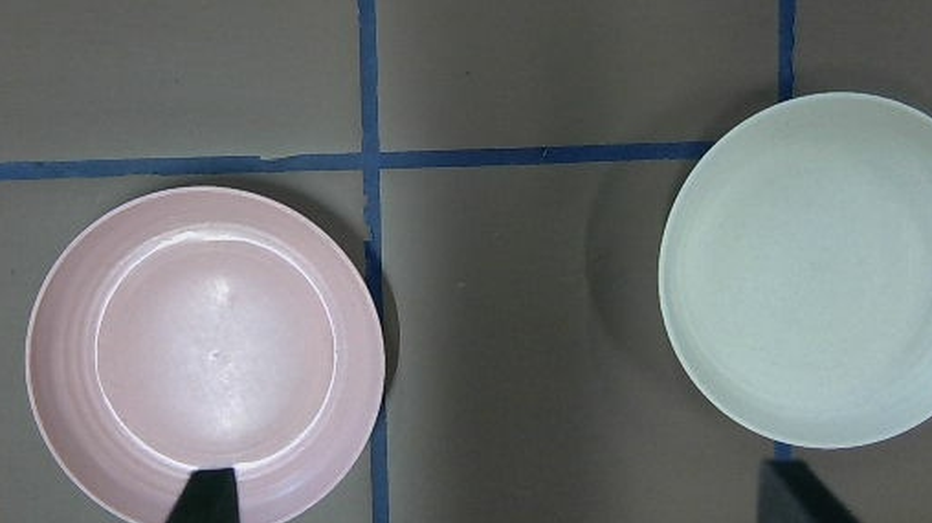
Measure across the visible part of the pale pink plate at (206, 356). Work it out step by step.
Physical size ~ 20.3 cm
Edges: (25, 349), (384, 369)
Size in the image = sqrt((384 - 25)**2 + (369 - 349)**2) = 360 px
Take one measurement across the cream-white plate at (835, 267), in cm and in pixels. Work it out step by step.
Physical size ~ 20.3 cm
Edges: (833, 92), (833, 448)
Size in the image = 448 - 92 = 356 px
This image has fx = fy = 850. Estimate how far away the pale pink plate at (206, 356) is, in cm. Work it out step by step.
Depth = focal length * physical size / size in the image = 850 * 20.3 / 360 = 47.9 cm
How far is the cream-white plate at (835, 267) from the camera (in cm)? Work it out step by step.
Depth = focal length * physical size / size in the image = 850 * 20.3 / 356 = 48.5 cm
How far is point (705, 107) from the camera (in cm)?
49.9
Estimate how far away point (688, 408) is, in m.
0.510
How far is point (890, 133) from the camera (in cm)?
48.2
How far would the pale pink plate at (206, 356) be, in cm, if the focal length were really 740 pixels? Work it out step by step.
Depth = focal length * physical size / size in the image = 740 * 20.3 / 360 = 41.7 cm
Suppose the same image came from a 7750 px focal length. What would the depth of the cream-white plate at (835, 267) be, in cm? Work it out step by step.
Depth = focal length * physical size / size in the image = 7750 * 20.3 / 356 = 441.9 cm
